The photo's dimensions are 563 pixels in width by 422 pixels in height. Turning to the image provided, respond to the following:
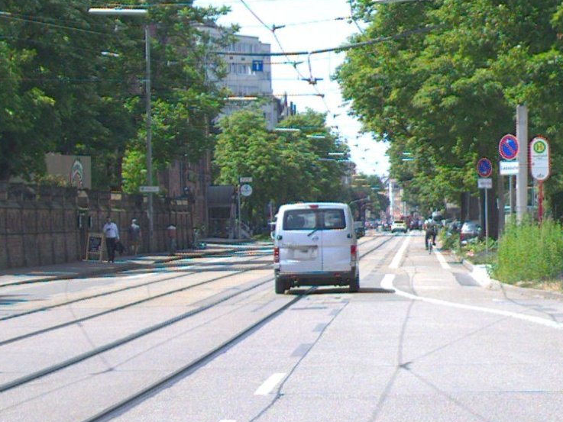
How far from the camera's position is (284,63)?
3018 inches

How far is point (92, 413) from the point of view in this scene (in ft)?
66.4

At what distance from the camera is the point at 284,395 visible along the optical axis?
22038 mm

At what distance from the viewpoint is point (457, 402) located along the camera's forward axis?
21128mm

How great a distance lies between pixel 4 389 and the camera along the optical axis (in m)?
23.4

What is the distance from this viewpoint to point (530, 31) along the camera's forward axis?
4747cm
